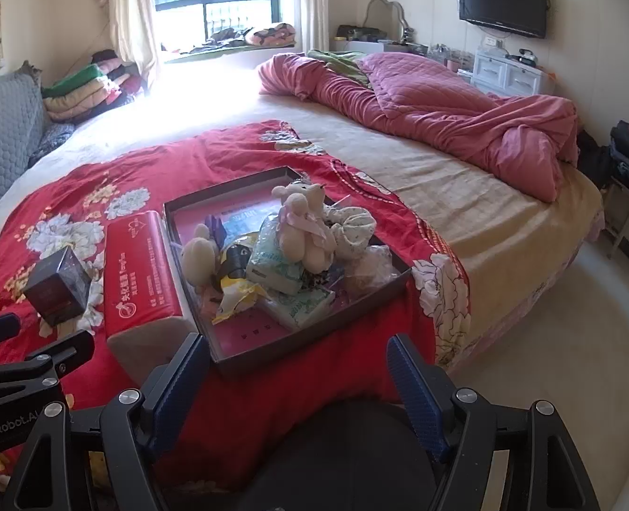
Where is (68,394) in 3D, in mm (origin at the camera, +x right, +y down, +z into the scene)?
(-260, 148, 197)

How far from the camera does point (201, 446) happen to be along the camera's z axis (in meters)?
0.20

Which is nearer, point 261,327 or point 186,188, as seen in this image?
point 261,327

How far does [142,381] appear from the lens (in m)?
0.21

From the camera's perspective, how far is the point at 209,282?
0.29 metres

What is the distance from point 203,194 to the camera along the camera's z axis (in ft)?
1.44

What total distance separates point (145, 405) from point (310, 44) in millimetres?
3279

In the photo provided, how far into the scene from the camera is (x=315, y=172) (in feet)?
1.72

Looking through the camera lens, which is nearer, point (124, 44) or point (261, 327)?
point (261, 327)

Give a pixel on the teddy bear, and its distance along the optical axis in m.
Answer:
(303,225), 0.243 m

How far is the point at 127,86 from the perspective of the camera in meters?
1.67

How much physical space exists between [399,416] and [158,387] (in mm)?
234

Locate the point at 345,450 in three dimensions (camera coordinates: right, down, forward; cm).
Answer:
(2.6, 14.9, 18.5)

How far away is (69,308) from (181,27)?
3.65 meters

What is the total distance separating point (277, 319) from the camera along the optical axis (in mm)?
276

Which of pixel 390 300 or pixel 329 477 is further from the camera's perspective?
pixel 390 300

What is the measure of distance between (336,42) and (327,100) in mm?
2516

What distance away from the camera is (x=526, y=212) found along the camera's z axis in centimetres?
45.8
